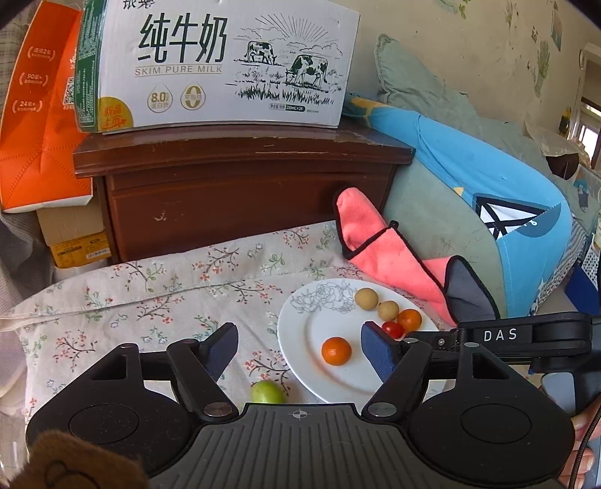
If you faced the camera, which of your ears, right or left, would be farther from the floral cloth at (150, 301)?
Answer: left
After a quarter turn to the left, which edge would the floral cloth at (150, 301) be closer to, the top or bottom?
Answer: bottom
